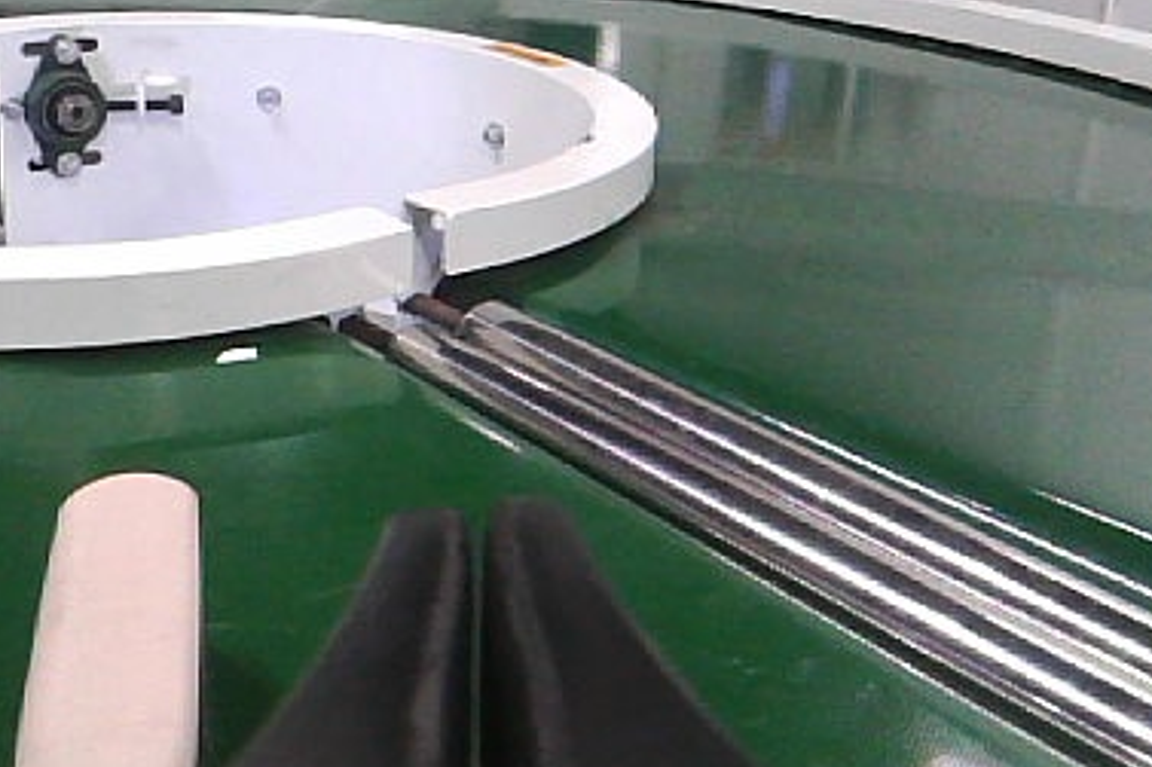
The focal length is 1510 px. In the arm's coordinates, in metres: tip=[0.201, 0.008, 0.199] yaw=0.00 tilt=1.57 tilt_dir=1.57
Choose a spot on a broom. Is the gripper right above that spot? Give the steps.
Broom: pixel (105, 686)
Going straight down, the gripper lands: below the picture
Error right in the picture ≈ -0.069 m
Error up in the picture ≈ 0.170 m
Picture right, in the arm's axes = (cos(yaw), sin(yaw)) = (cos(0.00), sin(0.00)) = (1.000, 0.000)
Picture up, in the arm's axes = (-sin(yaw), cos(yaw)) = (0.000, 1.000)
Move = error right * picture right + error up * picture up = -0.069 * (1.000, 0.000) + 0.170 * (0.000, 1.000) = (-0.069, 0.170) m
Goal = tip + move = (0.201, 0.008) + (-0.069, 0.170) = (0.132, 0.178) m
Length of the move = sqrt((-0.069)^2 + 0.170^2) = 0.183 m
Lined up (within 0.02 m)? 0.183 >= 0.02, so no
